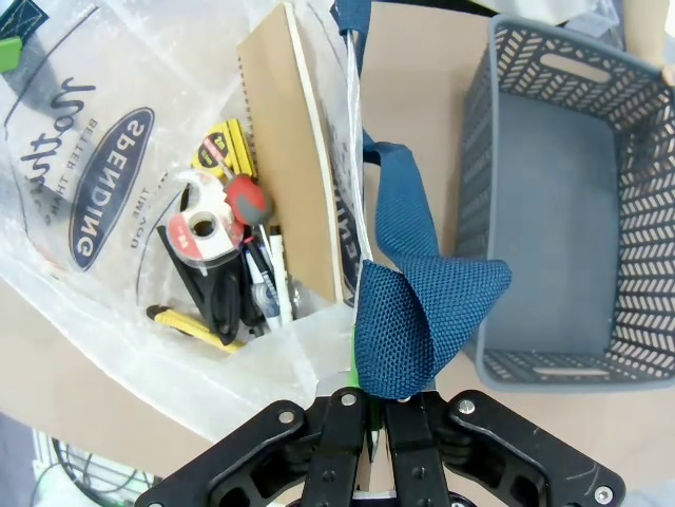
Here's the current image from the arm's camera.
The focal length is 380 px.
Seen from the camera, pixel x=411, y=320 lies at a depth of 11.1 cm.
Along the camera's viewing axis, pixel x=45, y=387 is 36.5 cm out.
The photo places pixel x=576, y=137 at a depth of 37.5 cm.
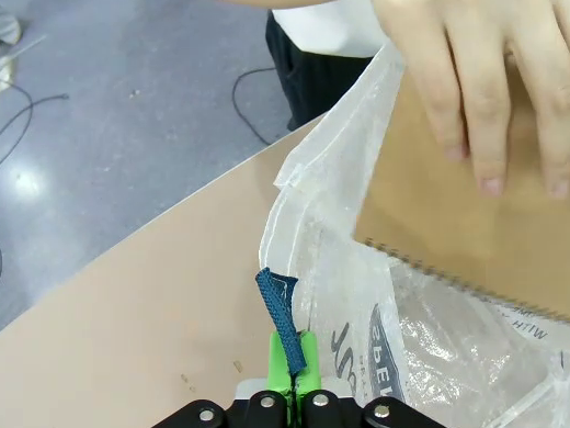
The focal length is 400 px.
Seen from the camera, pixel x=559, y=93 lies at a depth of 11.9 cm.
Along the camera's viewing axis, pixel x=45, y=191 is 155.4 cm out.
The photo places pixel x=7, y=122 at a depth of 173.5 cm.
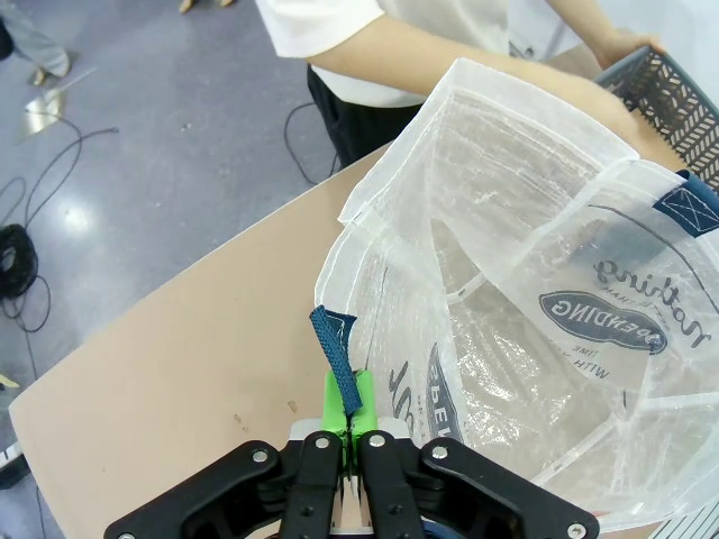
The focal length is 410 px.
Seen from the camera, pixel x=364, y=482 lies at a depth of 8.8 cm.
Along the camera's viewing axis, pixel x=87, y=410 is 39.6 cm out.
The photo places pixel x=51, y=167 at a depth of 163.9 cm.
